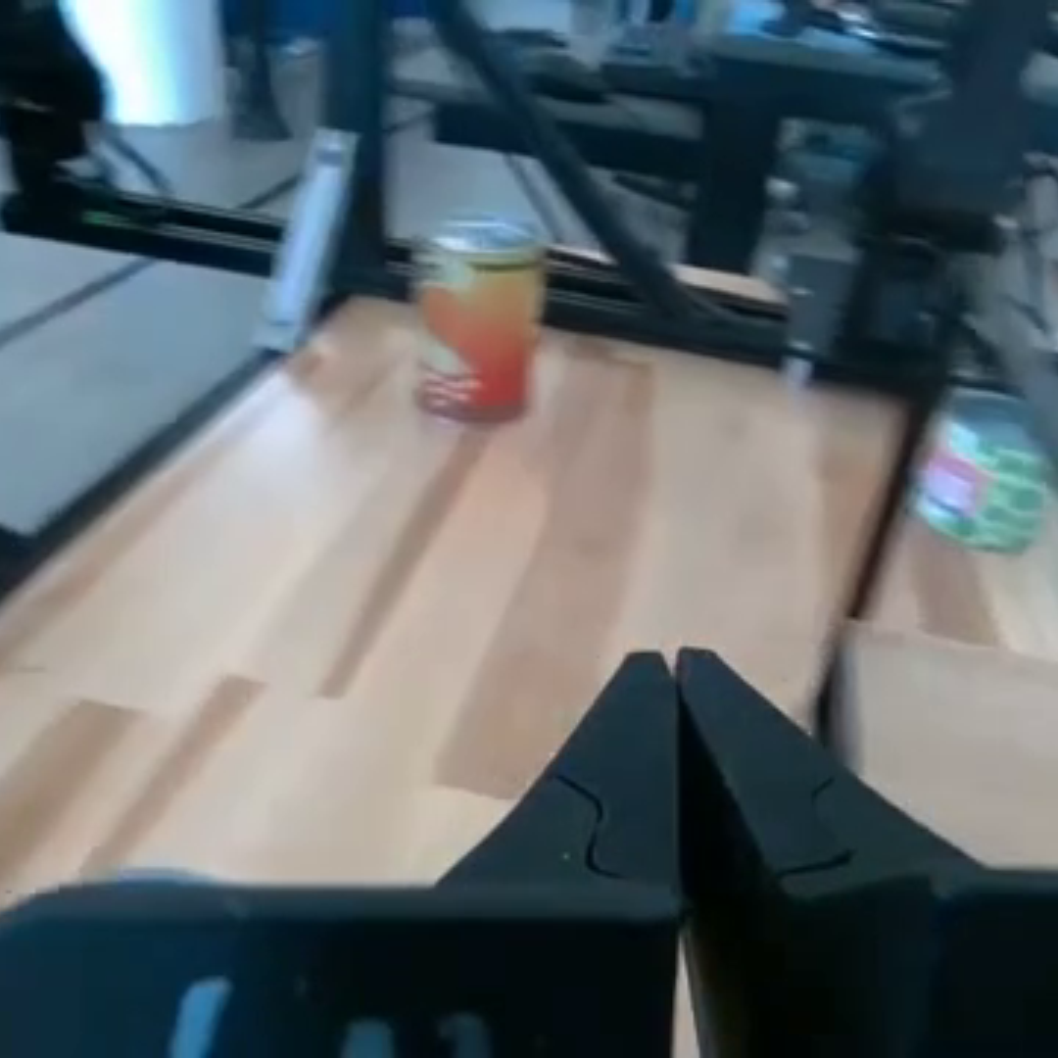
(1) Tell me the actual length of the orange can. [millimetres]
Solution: 107 mm.
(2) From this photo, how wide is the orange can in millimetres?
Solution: 61 mm.
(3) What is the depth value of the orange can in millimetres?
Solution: 487 mm.
